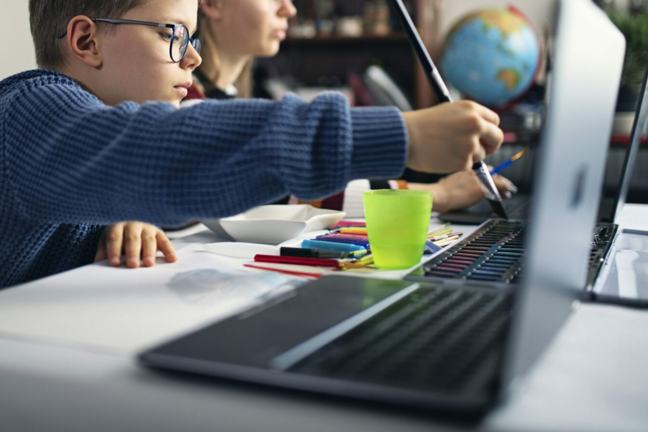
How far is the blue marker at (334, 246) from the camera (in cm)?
76.8
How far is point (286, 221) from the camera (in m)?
0.86
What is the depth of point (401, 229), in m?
0.70
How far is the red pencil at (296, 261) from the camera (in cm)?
72.6
